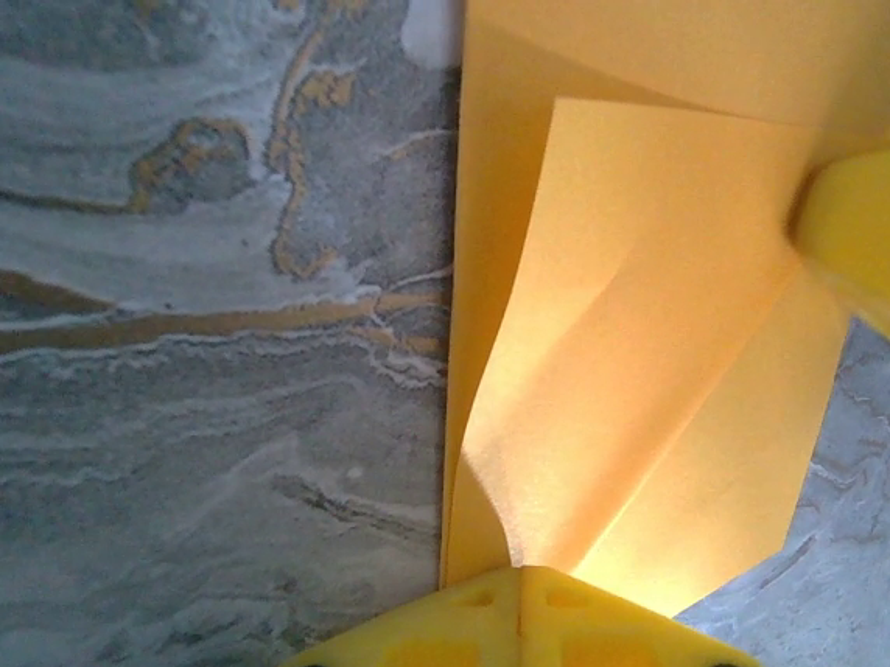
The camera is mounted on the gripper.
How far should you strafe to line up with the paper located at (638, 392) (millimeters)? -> right 19 mm
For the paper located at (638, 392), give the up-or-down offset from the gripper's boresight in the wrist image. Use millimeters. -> up 29 mm
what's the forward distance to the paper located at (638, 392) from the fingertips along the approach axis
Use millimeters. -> around 14 mm
